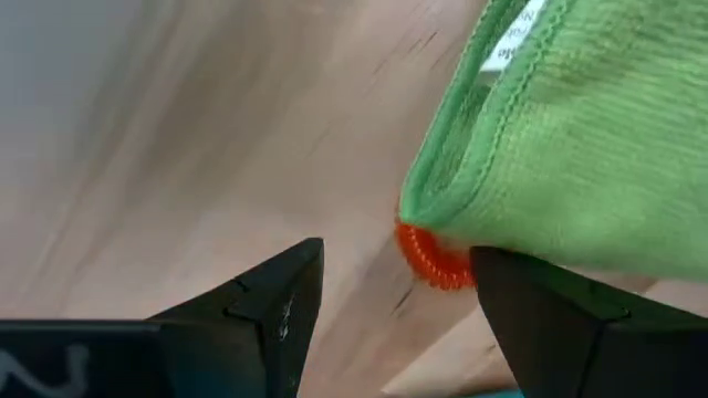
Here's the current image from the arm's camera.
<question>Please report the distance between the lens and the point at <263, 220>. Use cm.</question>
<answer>Maybe 12.7 centimetres.</answer>
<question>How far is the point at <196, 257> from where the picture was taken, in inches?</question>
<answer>5.1 inches.</answer>
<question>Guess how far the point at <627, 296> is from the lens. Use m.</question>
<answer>Close to 0.063 metres.</answer>
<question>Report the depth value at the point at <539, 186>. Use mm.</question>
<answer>It's 71 millimetres away.</answer>
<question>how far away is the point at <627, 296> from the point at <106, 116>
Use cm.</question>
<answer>~14.5 centimetres</answer>
